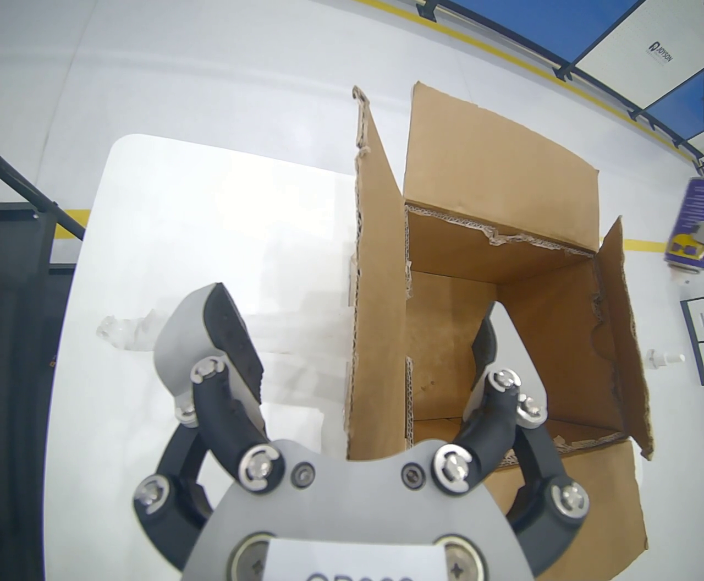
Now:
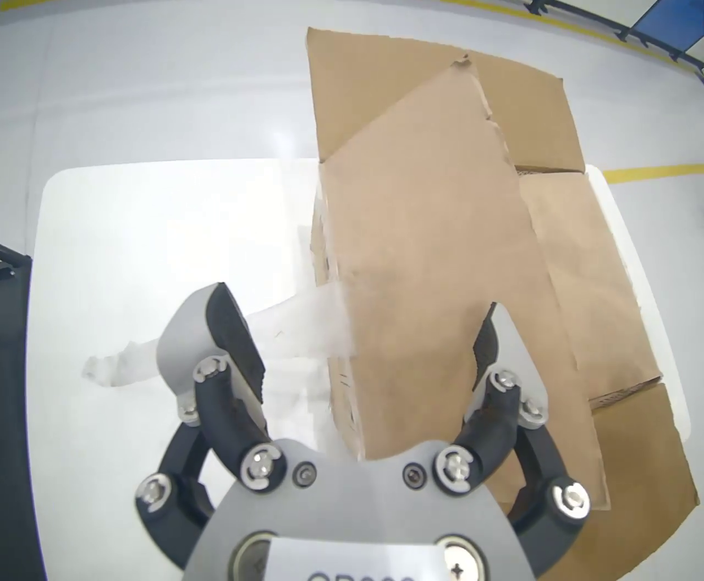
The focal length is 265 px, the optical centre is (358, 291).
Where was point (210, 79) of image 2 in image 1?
[255, 69]
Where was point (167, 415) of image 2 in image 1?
hidden
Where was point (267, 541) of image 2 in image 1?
on the gripper
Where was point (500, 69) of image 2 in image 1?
[551, 149]
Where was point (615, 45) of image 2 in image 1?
[625, 122]
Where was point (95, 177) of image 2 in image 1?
[167, 150]
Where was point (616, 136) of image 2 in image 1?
[611, 205]
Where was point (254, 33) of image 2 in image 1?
[304, 36]
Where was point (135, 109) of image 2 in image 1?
[175, 79]
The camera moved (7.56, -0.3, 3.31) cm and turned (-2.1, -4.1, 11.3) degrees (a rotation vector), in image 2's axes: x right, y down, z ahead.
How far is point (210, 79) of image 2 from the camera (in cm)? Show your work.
Match in image 1: (255, 69)
Lens distortion: too large to triangulate
Depth by eye: about 111.0 cm
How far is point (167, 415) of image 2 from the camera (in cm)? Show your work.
Match in image 1: hidden, so can't triangulate
Depth by eye: about 27.7 cm
